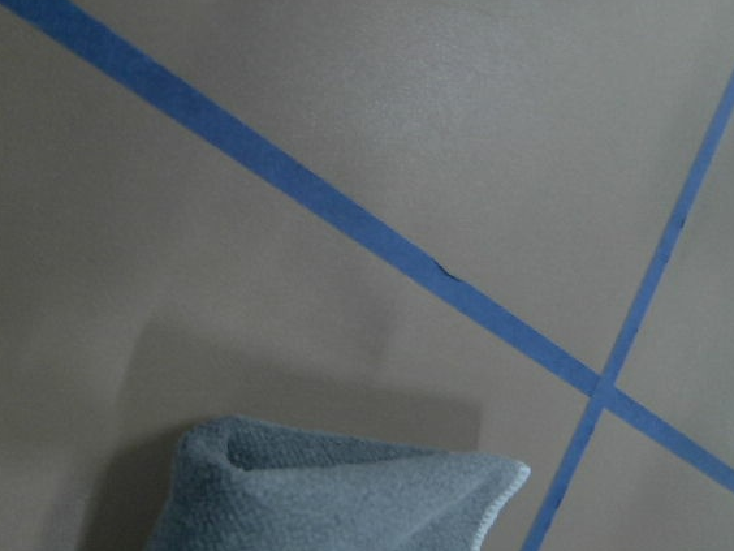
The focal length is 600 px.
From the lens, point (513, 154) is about 22.0 cm away.
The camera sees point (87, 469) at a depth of 16.4 cm.
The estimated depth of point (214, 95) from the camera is 17.0 cm.
